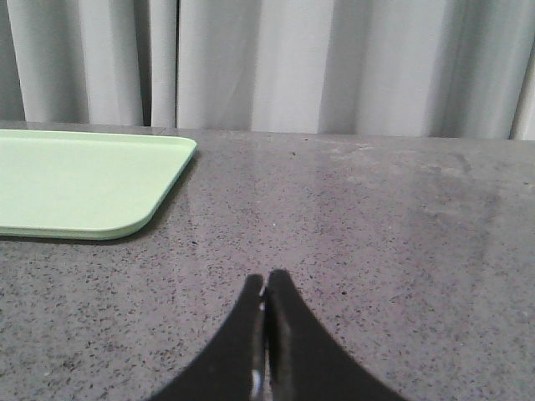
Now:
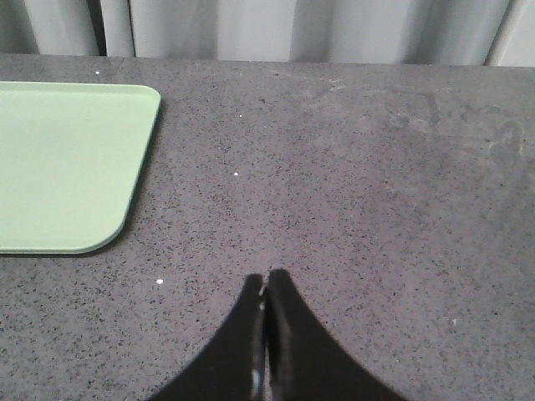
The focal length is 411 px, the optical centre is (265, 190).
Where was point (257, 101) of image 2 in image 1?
[287, 153]
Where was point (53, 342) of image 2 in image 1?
[56, 308]
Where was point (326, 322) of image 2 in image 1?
[369, 307]
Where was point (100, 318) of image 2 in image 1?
[112, 291]
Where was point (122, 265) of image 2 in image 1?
[143, 252]
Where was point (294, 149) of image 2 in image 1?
[325, 183]
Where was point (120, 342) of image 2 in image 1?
[131, 311]
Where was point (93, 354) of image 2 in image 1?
[98, 319]
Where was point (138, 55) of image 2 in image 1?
[178, 127]
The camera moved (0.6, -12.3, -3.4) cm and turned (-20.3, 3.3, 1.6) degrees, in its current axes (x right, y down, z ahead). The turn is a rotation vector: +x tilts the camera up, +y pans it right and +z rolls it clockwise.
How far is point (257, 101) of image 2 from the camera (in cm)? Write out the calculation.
In image 1: (287, 153)
Lens distortion: small
With the camera's turn undone = (287, 153) rotated by (20.3, -3.3, -1.6) degrees = (261, -6)
Shift in y = -6 − 101 = -107 px
Pixels from centre = -6 − 190 = -196 px
Depth = (focal length × move down − pixels from centre × move ahead) ÷ shift = (411 × (-12.3) − (-196) × (-3.4)) ÷ (-107) = (-5055.3 − 666.4) ÷ (-107) = -5721.7 ÷ (-107) = 53.5 cm
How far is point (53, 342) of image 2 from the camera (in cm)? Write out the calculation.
In image 1: (56, 308)
Lens distortion: small
With the camera's turn undone = (56, 308) rotated by (20.3, -3.3, -1.6) degrees = (36, 167)
Shift in y = 167 − 342 = -175 px
Pixels from centre = 167 − 190 = -23 px
Depth = (focal length × move down − pixels from centre × move ahead) ÷ shift = (411 × (-12.3) − (-23) × (-3.4)) ÷ (-175) = (-5055.3 − 78.2) ÷ (-175) = -5133.5 ÷ (-175) = 29.3 cm
